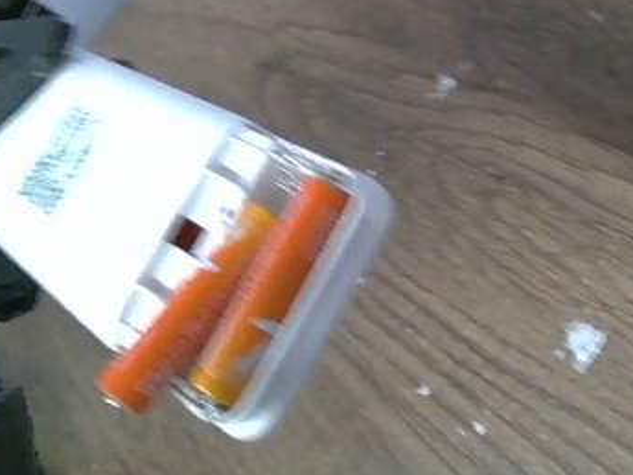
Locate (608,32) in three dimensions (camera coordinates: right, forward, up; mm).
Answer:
(145, 335, 102)

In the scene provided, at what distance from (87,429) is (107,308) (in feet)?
1.127

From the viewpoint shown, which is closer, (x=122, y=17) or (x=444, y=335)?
(x=444, y=335)

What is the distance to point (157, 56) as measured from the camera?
560mm

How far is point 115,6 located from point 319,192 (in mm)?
620

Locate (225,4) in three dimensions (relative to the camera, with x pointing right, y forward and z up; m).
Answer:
(-0.066, 0.532, 0.172)

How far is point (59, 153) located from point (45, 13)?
13.8 cm

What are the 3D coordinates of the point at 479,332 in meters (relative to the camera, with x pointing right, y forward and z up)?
(0.075, 0.328, -0.044)

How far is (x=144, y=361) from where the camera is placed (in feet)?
0.433

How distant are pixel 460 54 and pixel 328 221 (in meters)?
0.284

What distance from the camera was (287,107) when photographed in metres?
0.454

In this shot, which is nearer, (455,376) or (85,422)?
(455,376)

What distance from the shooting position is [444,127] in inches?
14.82

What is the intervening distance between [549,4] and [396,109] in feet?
0.331

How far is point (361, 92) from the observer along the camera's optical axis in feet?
1.381

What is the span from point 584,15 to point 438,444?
0.729 feet

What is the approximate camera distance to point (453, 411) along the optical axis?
1.061 ft

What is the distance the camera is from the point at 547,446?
293 millimetres

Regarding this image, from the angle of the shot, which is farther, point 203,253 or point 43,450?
point 203,253

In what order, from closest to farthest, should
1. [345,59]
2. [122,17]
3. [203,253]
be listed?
[203,253] → [345,59] → [122,17]

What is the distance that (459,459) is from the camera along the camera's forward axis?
1.033ft

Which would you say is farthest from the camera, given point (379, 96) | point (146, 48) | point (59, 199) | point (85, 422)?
point (146, 48)

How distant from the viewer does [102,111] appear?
17.6 centimetres
